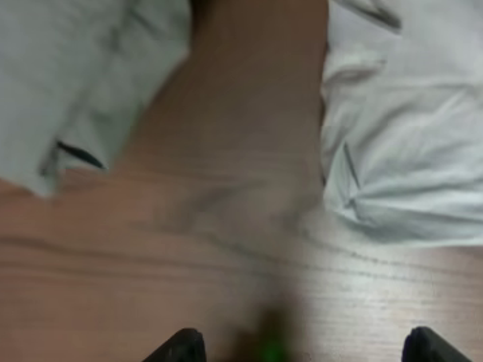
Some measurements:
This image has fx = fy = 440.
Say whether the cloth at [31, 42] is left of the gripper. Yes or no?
yes
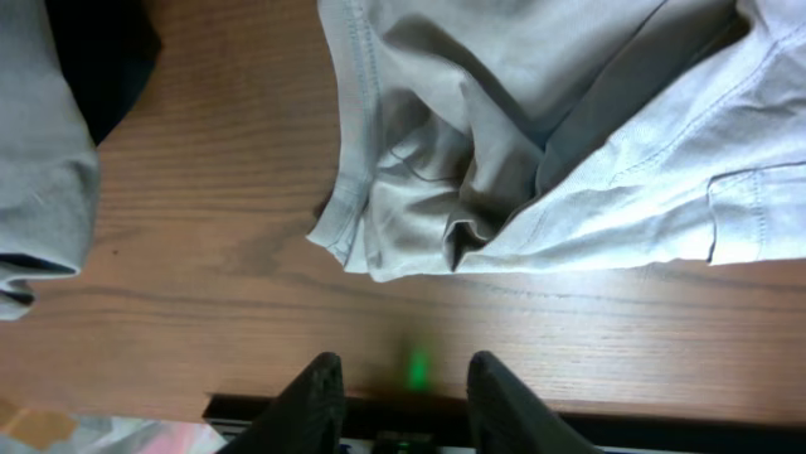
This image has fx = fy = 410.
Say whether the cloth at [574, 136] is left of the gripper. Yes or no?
no
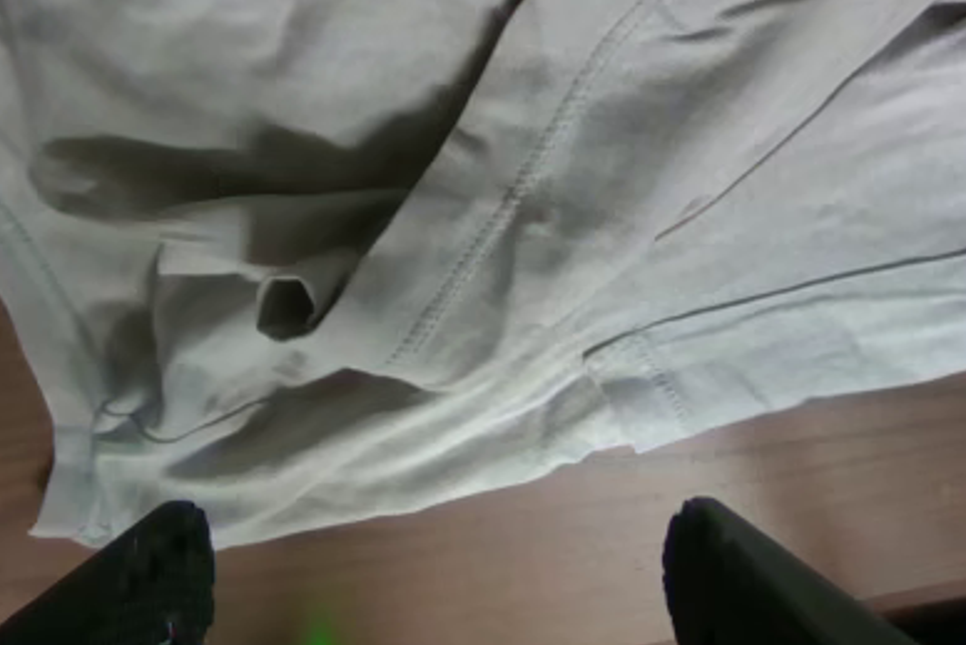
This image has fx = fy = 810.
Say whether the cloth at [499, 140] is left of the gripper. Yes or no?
no
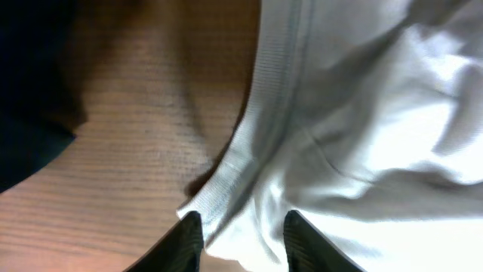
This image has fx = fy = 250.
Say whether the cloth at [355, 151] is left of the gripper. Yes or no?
no
